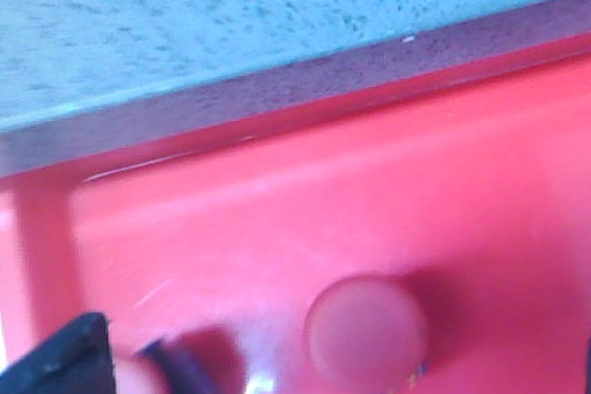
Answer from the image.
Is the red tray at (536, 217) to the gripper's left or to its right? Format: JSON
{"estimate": "right"}
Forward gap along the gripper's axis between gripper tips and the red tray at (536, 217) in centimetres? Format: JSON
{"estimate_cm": 17.2}
